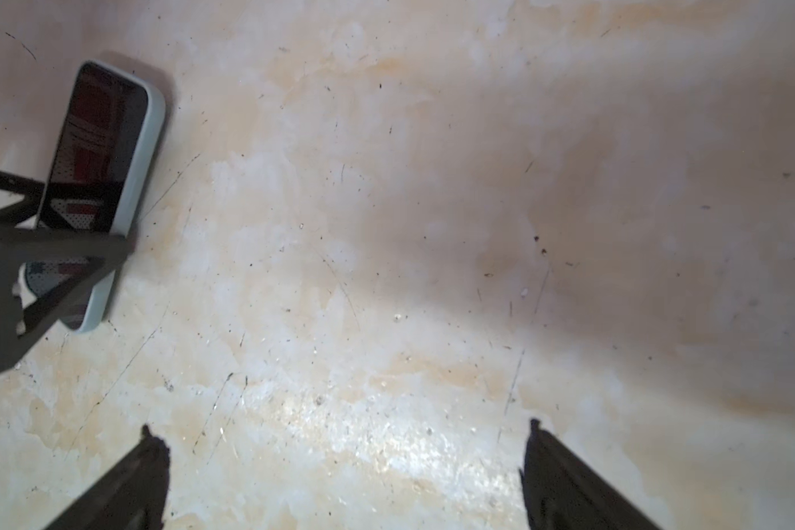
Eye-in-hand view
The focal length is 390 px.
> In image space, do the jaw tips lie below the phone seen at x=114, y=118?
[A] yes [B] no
[A]
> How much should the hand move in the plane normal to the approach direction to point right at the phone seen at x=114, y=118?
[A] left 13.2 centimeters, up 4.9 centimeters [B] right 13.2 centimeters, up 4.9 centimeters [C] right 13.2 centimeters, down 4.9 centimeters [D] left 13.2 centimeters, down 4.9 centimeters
[A]
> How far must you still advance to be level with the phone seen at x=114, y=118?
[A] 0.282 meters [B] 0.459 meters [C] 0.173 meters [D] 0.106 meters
[C]
